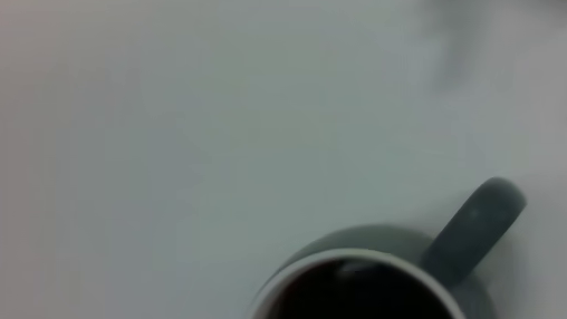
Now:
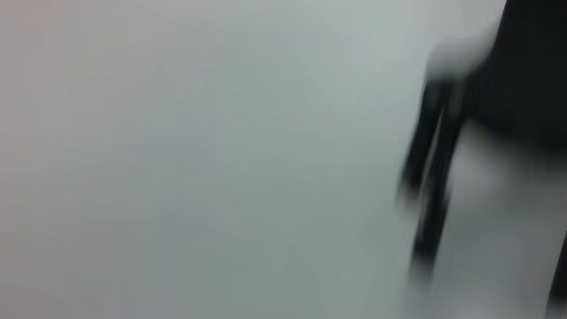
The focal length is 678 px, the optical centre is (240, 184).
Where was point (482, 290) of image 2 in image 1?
[522, 2]
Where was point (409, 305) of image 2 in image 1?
[439, 34]
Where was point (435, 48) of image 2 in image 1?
out of view
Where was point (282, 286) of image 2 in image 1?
[298, 37]
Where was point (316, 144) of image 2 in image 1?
out of view
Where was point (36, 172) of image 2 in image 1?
out of view
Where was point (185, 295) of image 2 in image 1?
[195, 65]
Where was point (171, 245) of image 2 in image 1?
[170, 14]
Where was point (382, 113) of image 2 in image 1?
out of view
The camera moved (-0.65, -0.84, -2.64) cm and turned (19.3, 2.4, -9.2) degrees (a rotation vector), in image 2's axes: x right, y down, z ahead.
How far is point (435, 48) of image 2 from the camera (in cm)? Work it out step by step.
In image 1: out of view, so can't triangulate
Depth by eye ≈ 37.4 cm
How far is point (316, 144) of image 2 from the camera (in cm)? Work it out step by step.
In image 1: out of view, so can't triangulate
Depth by eye ≈ 37.5 cm
